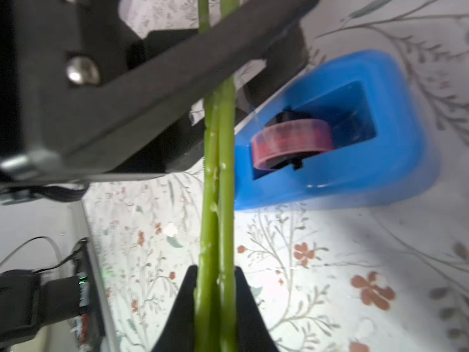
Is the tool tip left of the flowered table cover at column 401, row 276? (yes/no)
Yes
